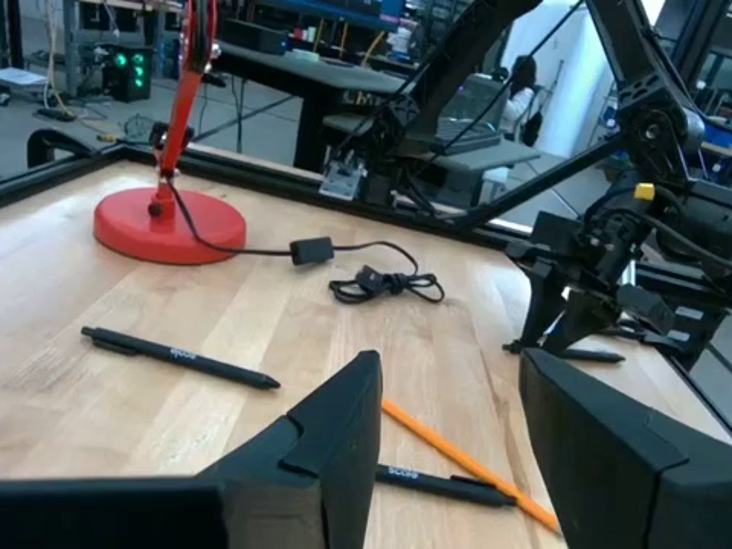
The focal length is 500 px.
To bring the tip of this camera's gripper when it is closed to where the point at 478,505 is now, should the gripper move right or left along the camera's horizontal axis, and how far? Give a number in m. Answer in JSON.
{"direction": "right", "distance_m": 0.052}

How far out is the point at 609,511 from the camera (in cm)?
6.7

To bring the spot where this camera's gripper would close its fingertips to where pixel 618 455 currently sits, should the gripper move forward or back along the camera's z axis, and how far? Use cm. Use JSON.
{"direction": "back", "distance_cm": 4.5}

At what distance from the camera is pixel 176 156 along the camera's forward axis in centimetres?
45.6

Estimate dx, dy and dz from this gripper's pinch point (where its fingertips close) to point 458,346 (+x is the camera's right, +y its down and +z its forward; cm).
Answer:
(7.1, 4.9, 36.1)

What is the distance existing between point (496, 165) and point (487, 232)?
0.431 meters

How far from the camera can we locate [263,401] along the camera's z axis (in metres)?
0.348

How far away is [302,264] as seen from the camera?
1.813 feet

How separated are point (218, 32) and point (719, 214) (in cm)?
119.9

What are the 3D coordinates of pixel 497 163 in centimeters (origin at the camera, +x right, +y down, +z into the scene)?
(31.1, -25.9, 114.2)

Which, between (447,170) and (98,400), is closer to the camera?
(98,400)

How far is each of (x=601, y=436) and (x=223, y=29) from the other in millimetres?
1379

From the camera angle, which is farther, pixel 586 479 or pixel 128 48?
pixel 128 48

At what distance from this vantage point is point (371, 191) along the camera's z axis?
75.3 centimetres

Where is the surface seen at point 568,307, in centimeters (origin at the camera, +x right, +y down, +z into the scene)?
(19.1, 3.1, 45.4)

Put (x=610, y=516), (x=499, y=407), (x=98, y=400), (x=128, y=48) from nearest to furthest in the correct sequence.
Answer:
(x=610, y=516) < (x=98, y=400) < (x=499, y=407) < (x=128, y=48)

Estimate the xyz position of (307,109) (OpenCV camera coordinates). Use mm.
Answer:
(-135, -387, 1169)

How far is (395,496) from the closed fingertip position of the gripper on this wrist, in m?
0.220

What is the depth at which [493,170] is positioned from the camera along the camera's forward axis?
1.116m

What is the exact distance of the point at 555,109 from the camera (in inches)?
192.40

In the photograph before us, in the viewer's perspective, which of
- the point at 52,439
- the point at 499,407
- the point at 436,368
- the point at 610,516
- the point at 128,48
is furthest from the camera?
the point at 128,48

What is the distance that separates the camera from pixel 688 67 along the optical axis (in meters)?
0.634

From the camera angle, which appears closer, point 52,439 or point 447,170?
point 52,439

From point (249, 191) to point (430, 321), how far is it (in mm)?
375

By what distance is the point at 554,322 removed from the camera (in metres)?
0.473

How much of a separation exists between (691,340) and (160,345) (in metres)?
0.815

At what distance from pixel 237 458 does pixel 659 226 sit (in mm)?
457
